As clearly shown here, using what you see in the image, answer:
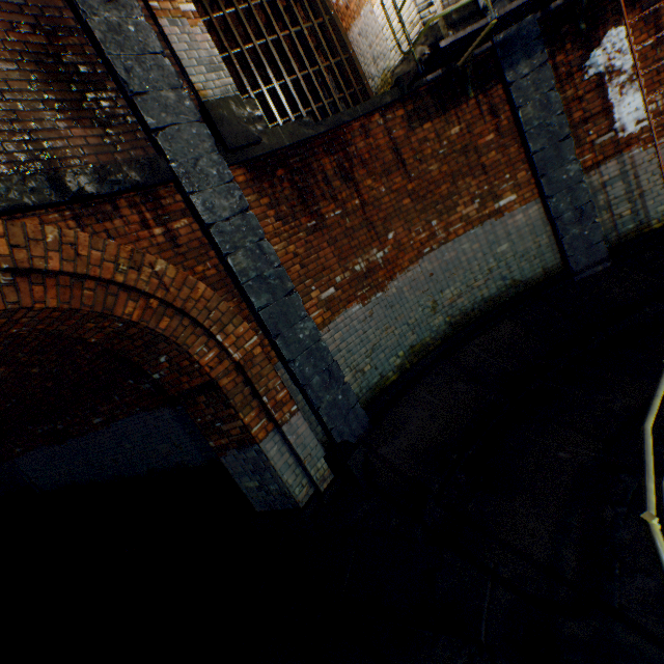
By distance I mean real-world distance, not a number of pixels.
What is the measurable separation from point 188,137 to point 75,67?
1168 millimetres

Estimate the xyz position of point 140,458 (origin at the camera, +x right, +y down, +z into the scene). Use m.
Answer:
(-4.00, 2.63, 6.94)

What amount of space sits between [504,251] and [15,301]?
22.5 ft

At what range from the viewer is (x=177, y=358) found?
3.86 meters

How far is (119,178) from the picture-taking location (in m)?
3.45

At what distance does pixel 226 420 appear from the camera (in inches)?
165

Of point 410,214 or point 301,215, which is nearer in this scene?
point 301,215

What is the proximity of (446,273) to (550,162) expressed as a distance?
2.49m

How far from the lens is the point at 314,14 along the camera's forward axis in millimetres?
8031

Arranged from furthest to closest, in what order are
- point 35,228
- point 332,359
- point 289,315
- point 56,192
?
point 332,359 → point 289,315 → point 56,192 → point 35,228

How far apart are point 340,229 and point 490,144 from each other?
10.2 ft

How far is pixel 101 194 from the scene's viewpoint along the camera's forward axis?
10.8 feet

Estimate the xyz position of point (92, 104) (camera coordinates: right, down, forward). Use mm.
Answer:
(-2520, -2399, 3498)

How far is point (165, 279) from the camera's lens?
3.54 m

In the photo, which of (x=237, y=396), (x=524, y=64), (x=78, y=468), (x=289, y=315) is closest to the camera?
(x=237, y=396)

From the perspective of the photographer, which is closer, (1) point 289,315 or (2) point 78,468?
(1) point 289,315

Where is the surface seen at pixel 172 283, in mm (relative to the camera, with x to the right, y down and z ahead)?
(-1720, -521, 3586)

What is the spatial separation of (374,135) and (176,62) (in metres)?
2.88

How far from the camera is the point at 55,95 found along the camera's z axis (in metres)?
3.28

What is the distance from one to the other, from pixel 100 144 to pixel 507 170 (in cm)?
609

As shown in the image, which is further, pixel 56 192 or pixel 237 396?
pixel 237 396

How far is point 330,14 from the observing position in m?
7.55

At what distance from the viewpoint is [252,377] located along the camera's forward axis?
4.07 m
